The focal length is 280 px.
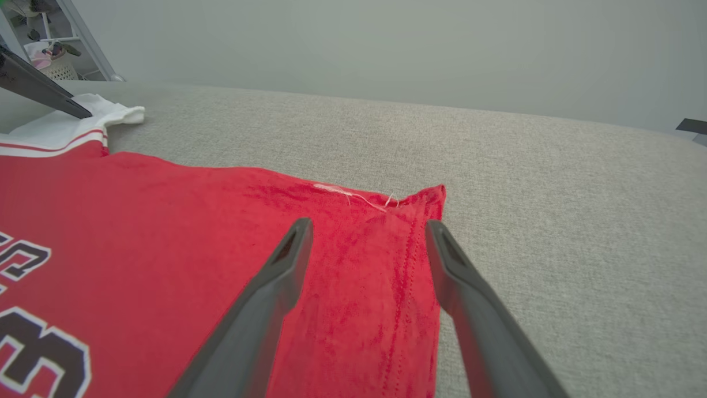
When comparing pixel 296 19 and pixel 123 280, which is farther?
pixel 296 19

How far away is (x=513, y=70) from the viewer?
16.49 inches

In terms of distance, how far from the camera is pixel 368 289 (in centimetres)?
14.7

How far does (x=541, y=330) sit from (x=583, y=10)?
1.384 feet

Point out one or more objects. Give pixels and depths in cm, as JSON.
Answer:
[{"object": "pale wall", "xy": [394, 45], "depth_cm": 44.4}, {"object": "red hem", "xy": [416, 248], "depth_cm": 15.5}, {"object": "basket", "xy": [56, 64], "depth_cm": 114.1}]

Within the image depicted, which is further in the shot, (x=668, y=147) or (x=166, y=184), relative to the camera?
(x=668, y=147)

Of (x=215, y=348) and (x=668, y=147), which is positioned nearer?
(x=215, y=348)

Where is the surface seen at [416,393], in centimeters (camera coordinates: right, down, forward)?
(2.6, 8.0, 11.4)

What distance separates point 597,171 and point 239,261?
0.886ft

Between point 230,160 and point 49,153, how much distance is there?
161mm

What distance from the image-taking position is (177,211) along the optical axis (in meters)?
0.19

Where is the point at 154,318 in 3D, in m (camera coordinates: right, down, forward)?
(-0.100, 0.060, 0.141)

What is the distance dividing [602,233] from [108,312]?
0.29m

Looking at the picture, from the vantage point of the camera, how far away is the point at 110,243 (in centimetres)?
17.4

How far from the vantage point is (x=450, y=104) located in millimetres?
484

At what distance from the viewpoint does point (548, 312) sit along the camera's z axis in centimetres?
14.0

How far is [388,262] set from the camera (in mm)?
154

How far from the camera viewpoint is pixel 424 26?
41.3 centimetres
